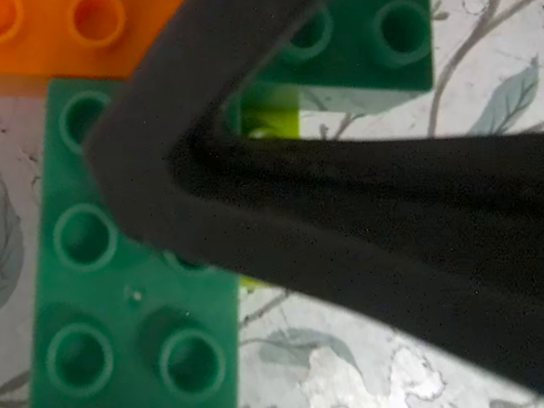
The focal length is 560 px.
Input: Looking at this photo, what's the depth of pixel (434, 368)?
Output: Around 13.5 centimeters.
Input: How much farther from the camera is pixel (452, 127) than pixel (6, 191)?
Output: Around 2.7 centimeters.
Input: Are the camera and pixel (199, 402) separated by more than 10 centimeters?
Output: No.
